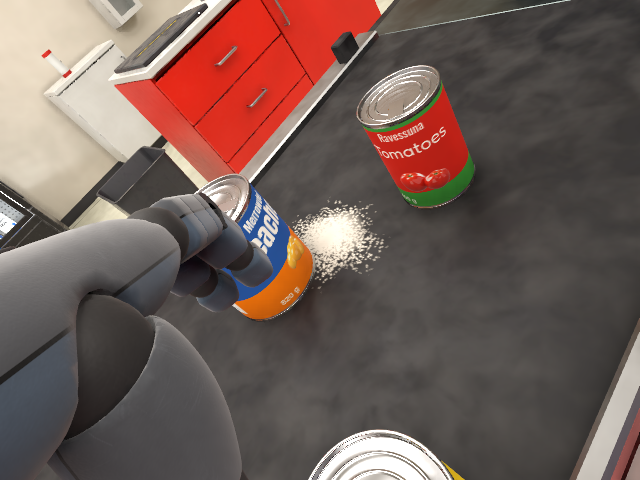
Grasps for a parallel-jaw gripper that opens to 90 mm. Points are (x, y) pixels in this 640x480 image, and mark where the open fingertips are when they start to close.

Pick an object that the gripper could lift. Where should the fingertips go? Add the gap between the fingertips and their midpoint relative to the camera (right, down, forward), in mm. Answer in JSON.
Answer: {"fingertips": [[365, 146], [457, 97]], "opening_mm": 90, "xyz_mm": [82, -106, 381]}

